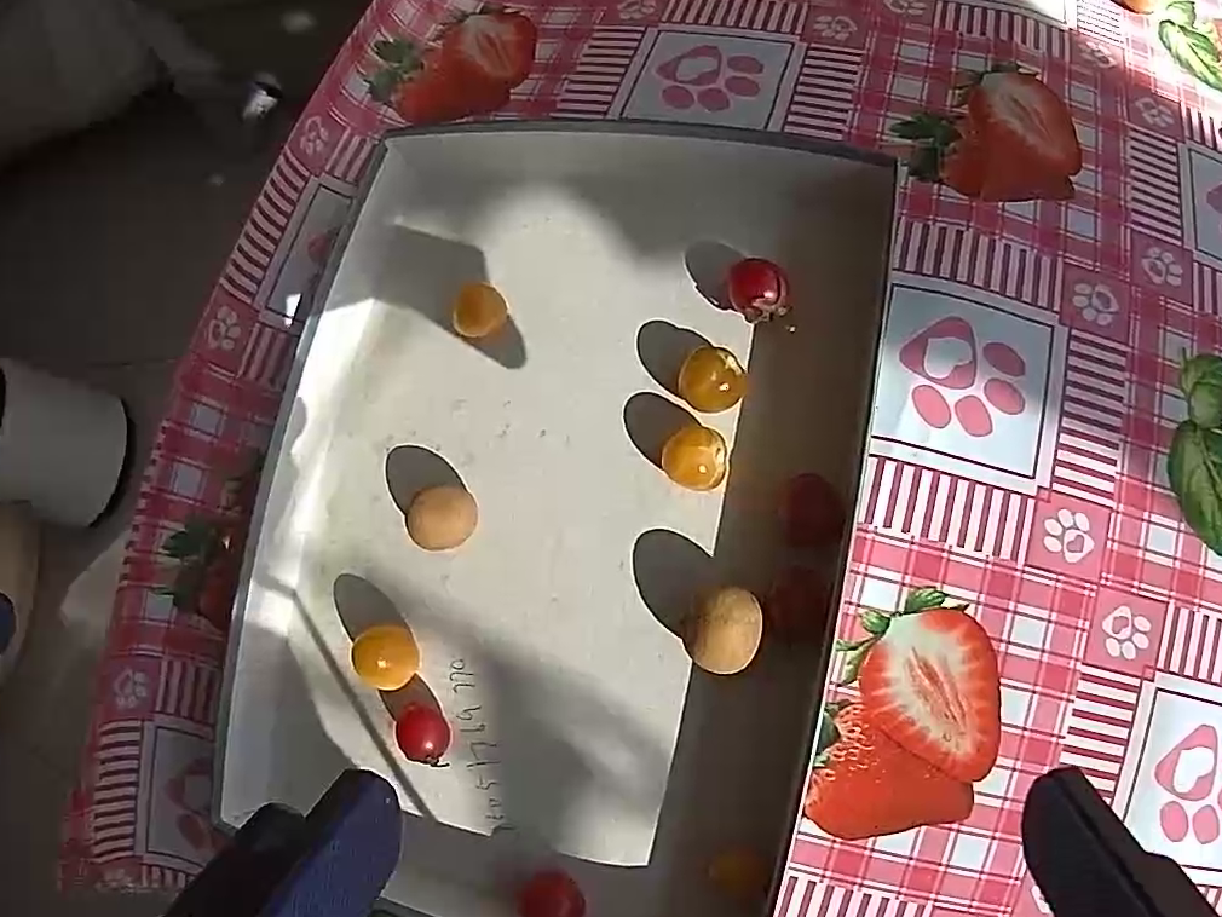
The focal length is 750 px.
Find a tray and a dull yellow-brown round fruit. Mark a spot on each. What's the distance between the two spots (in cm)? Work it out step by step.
Tray: at (603, 756), depth ≈ 24.7 cm
Dull yellow-brown round fruit: at (724, 626), depth ≈ 22.4 cm
Offset across the image ≈ 6.2 cm
Depth offset = 24.7 − 22.4 = 2.3 cm
Total distance = √(offset across the image² + depth offset²) = √(6.2² + 2.3²) = 6.6 cm
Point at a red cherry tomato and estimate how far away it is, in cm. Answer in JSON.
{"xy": [548, 899], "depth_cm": 22.9}
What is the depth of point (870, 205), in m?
0.253
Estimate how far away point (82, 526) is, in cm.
93.5
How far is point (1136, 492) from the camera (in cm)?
24.0
